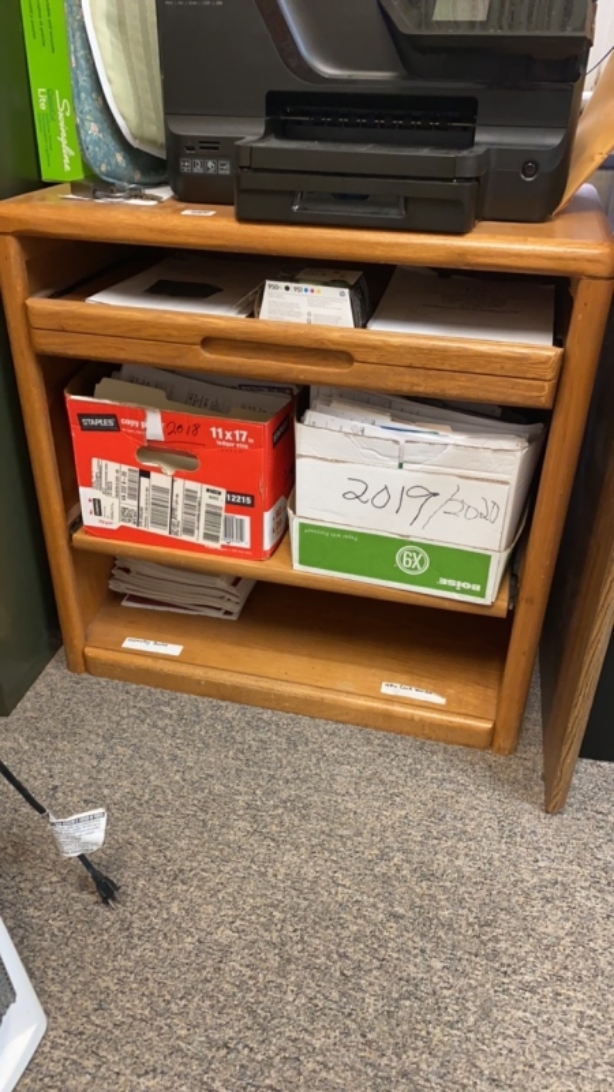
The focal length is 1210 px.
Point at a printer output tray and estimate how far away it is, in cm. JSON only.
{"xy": [359, 184], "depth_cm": 138.9}
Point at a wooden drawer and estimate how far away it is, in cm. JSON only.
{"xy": [298, 351], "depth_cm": 148.0}
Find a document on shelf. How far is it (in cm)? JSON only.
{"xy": [467, 309], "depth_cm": 152.3}
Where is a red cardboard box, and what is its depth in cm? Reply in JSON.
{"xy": [180, 475], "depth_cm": 162.8}
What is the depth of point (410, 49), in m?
1.365
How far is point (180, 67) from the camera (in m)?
1.439
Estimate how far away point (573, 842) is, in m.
1.564
